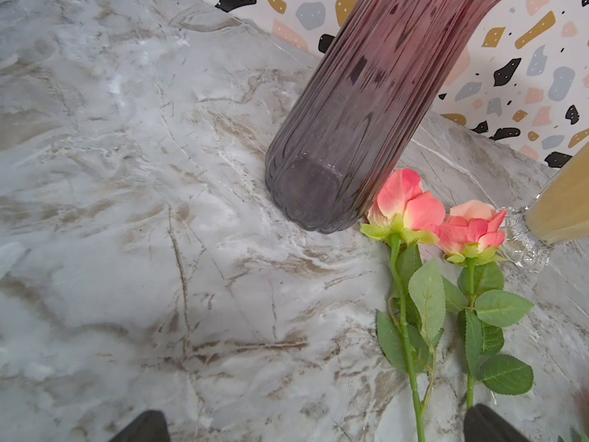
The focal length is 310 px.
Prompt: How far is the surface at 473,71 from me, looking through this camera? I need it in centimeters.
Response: Around 49.1 cm.

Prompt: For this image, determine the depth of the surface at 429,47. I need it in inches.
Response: Somewhere near 7.0 in.

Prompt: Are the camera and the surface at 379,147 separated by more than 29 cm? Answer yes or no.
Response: no

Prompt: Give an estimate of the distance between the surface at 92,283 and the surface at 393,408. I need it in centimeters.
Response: I'd say 21.7 cm.

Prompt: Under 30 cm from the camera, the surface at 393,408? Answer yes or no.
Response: yes

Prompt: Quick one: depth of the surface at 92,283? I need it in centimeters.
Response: Roughly 19.4 cm from the viewpoint.

